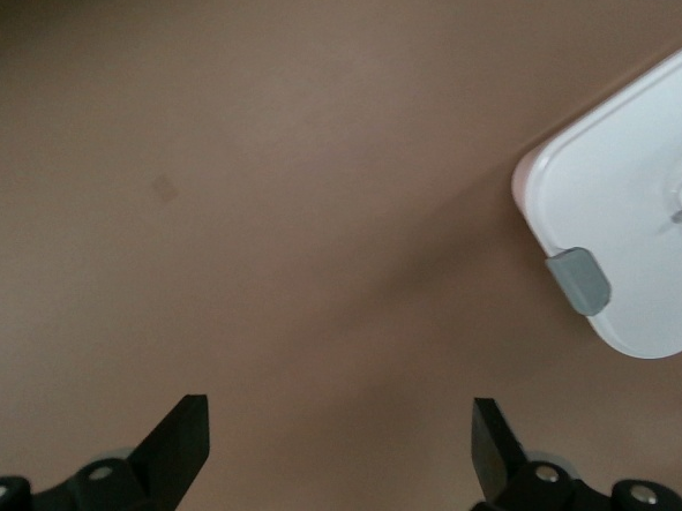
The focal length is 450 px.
to get to the lid, which way does the gripper go and how far on each axis
Give it in millimetres. Count left and up and forward as positive.
=> [-232, 79, 228]
